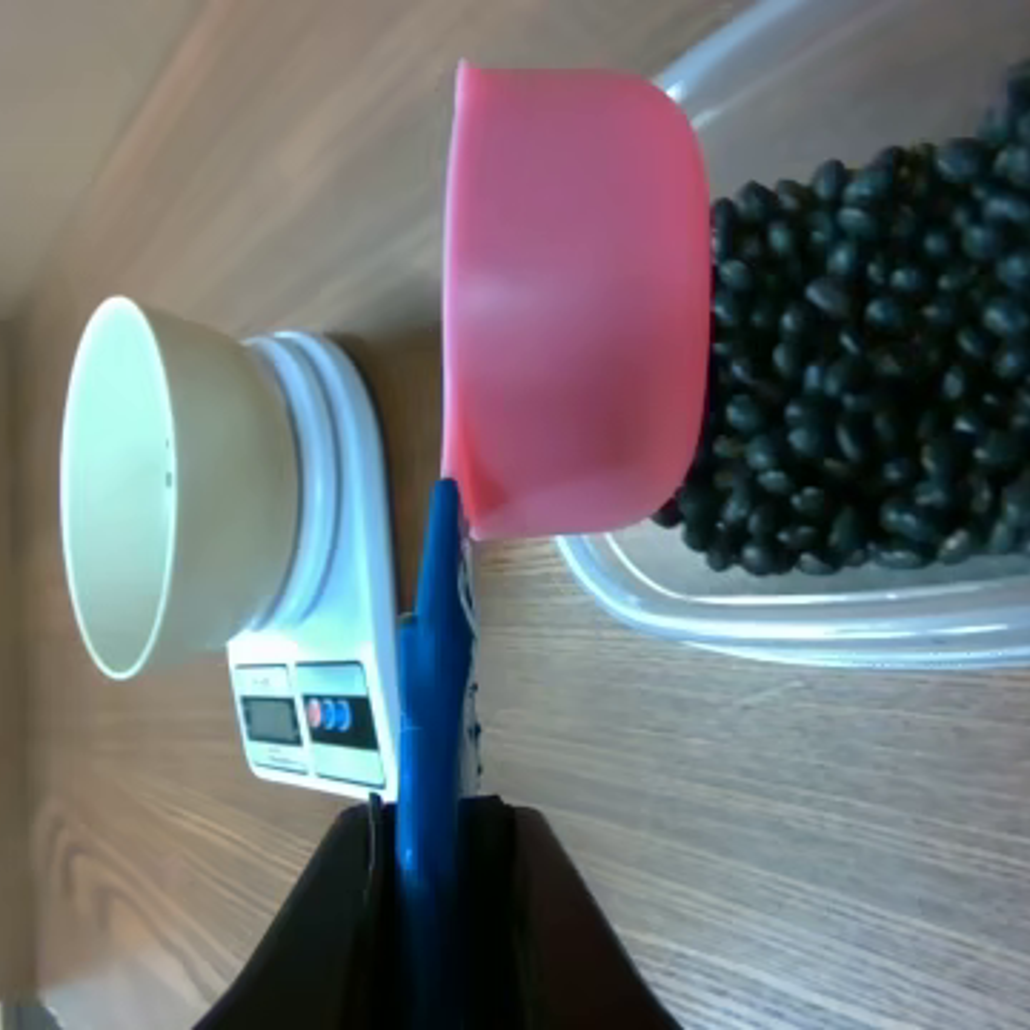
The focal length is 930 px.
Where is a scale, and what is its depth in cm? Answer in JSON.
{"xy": [316, 673], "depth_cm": 42.6}
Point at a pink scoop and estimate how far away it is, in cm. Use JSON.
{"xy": [576, 181], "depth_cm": 12.5}
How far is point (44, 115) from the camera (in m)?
0.70
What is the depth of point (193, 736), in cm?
61.8
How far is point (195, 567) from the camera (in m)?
0.35
